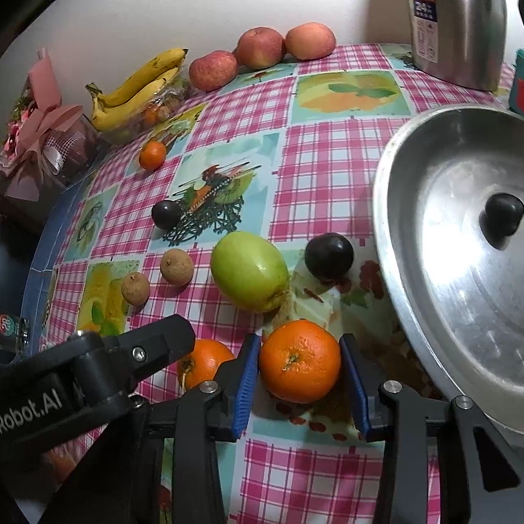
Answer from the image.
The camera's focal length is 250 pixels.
If the silver pan lid at <460, 323> tows the dark plum at <329, 256> behind it, which way is the pair heading in the image, left or right?
=> right
Which direction, left or right, would the silver pan lid at <460, 323> need to go to end up on the other side of the big green fruit at <250, 271> as seen by the camera?
=> left
